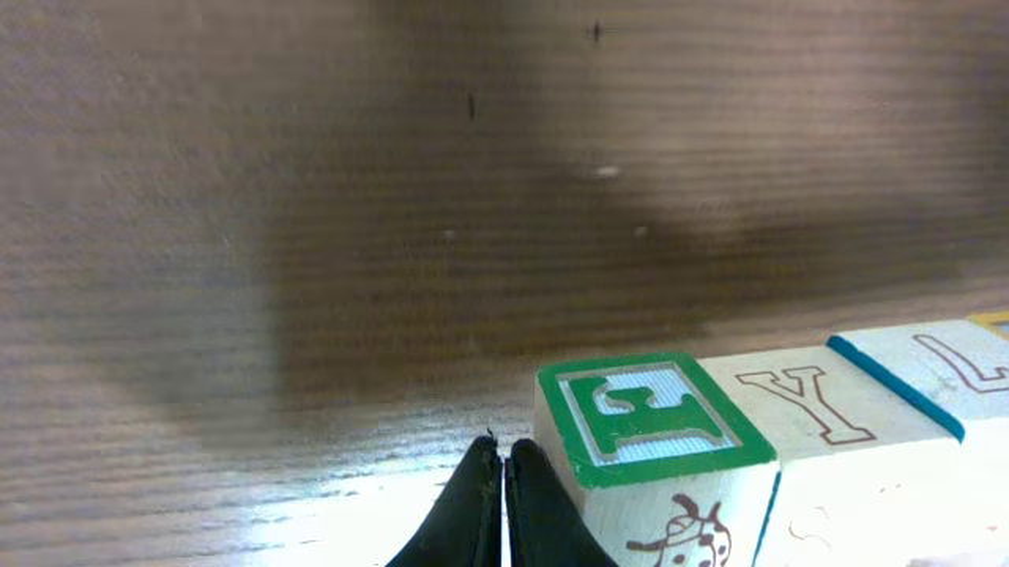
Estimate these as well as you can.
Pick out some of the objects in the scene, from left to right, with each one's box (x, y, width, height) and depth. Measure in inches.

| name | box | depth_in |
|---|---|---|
| wooden letter block | [534, 354, 245, 213] | 2.9 |
| wooden letter block | [700, 346, 259, 221] | 3.1 |

